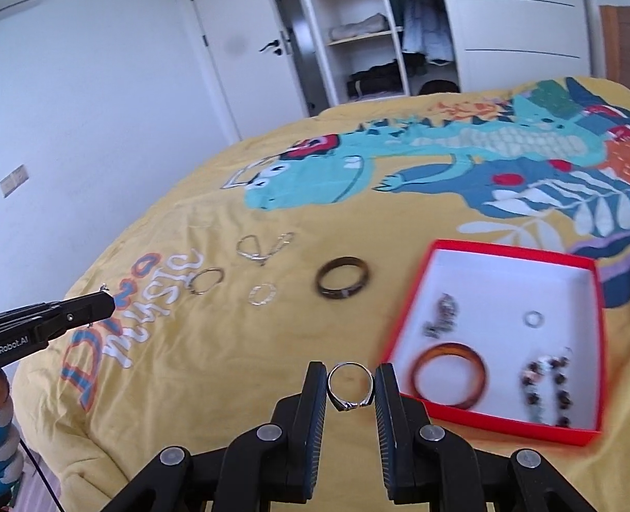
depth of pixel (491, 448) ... 18.3 centimeters.
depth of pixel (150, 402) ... 33.6 centimeters.
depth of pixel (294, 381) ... 31.1 centimeters.
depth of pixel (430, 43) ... 124.5 centimeters.
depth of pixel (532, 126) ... 67.4 centimeters.
